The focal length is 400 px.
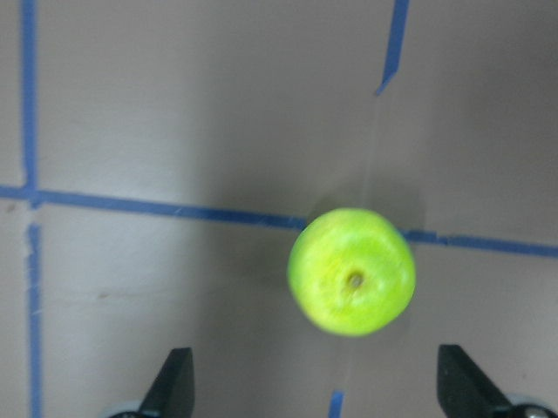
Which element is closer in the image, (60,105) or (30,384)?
(60,105)

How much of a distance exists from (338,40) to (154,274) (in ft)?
0.698

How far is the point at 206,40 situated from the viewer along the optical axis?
0.891 ft

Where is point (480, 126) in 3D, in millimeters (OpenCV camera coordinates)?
(143, -60, 289)

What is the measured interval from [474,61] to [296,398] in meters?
0.287

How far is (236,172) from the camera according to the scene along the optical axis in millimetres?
289

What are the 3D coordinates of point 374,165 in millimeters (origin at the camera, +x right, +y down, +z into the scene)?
(67, -33, 292)

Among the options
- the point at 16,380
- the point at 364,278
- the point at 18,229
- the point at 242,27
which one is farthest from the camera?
the point at 16,380

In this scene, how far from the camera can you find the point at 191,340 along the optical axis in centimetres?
31.3

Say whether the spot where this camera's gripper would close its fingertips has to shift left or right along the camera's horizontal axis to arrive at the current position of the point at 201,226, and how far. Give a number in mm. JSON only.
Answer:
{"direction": "left", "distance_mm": 71}

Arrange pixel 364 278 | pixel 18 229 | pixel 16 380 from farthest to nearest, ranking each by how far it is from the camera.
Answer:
pixel 16 380 → pixel 18 229 → pixel 364 278

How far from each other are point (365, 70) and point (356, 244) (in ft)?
0.411

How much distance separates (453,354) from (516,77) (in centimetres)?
23.3

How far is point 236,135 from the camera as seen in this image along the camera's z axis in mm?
284

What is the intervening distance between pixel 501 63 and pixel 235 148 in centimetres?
19.5

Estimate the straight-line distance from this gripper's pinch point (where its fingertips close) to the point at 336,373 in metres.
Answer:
0.180

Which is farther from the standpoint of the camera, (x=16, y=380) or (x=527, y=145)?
(x=16, y=380)

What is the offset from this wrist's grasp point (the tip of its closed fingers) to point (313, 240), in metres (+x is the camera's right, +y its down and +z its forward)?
(0.007, -0.039, 0.086)

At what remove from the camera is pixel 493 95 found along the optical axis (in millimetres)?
286

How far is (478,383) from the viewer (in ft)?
0.384

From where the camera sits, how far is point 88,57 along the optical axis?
27.1 cm

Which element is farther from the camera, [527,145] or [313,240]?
[527,145]

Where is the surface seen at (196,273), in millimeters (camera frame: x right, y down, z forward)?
(-63, 47, 302)

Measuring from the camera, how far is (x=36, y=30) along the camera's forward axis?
0.267 m

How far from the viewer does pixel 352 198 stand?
0.971 ft

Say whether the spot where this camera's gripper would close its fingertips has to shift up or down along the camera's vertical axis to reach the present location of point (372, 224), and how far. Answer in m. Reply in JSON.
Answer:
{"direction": "up", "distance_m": 0.049}

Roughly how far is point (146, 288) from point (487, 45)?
0.300m
